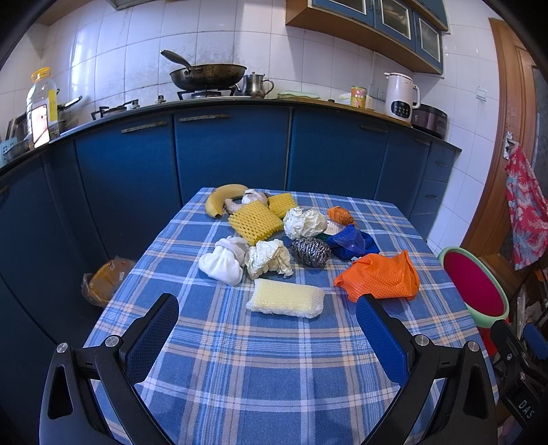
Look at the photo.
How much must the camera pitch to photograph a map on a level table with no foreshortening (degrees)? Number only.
59
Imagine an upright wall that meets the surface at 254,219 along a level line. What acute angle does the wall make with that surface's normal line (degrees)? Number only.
17
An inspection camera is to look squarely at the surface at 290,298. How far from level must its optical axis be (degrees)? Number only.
88
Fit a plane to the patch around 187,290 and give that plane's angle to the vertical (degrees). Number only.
90
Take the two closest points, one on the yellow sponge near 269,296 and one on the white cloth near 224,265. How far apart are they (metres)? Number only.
0.020
